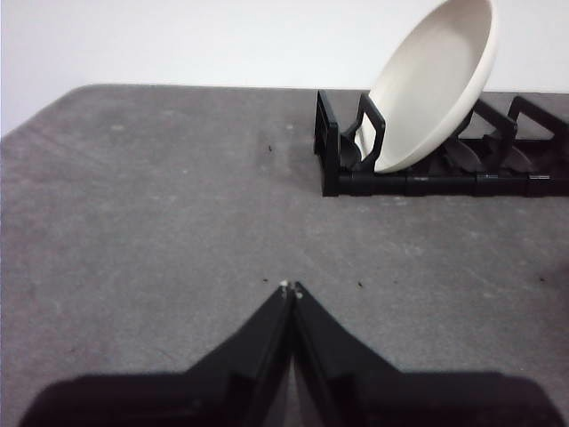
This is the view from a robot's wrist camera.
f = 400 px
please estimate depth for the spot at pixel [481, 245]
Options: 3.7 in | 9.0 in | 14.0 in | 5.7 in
14.0 in
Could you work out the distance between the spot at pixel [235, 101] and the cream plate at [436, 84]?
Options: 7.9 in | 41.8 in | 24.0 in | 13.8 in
13.8 in
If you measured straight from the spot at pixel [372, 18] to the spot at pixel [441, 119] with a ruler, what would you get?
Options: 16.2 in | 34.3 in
16.2 in
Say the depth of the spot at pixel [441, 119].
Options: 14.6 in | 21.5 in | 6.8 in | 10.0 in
14.6 in
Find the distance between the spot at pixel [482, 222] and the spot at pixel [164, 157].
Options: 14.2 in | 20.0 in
14.2 in
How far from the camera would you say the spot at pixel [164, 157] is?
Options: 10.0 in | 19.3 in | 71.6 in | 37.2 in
19.3 in
